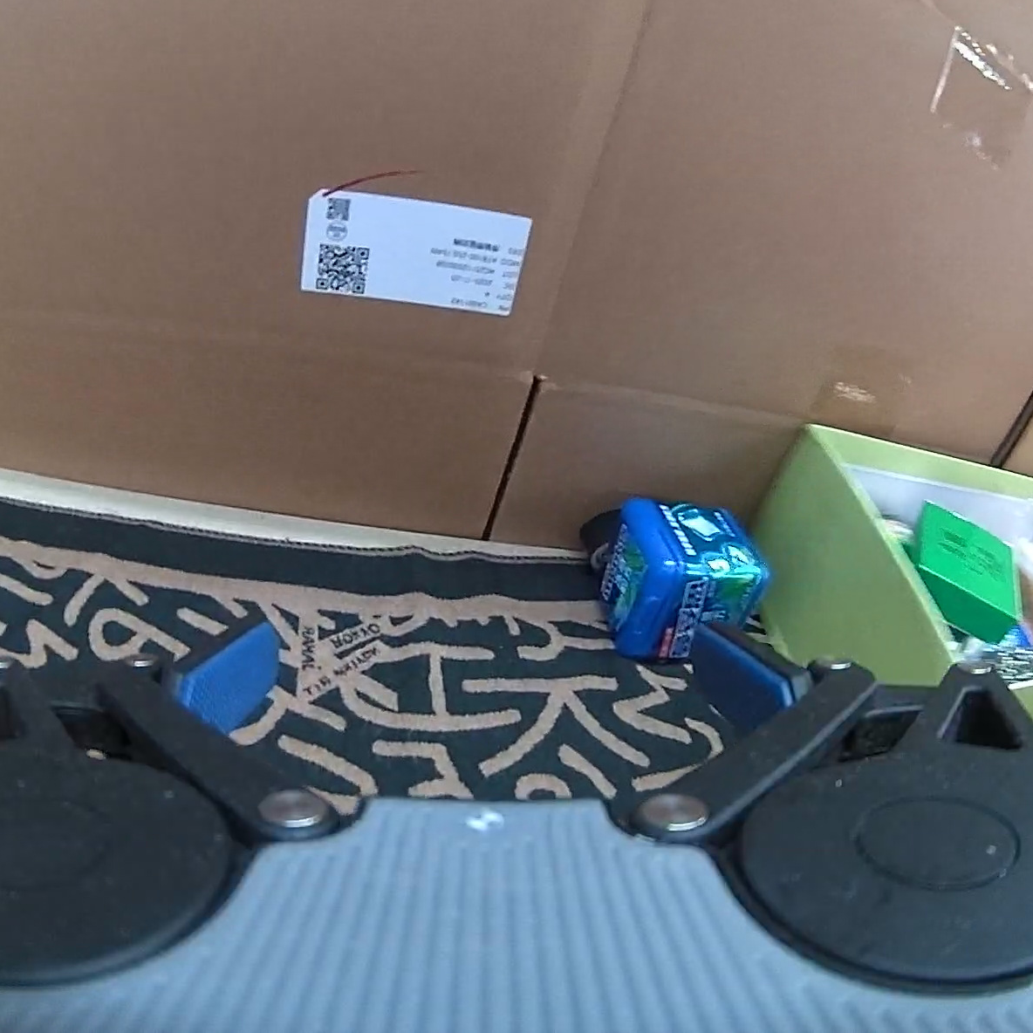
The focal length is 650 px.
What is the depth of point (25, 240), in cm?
19.5
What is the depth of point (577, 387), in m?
0.268
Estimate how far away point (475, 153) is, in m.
0.203
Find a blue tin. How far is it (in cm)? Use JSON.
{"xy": [682, 580], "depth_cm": 24.7}
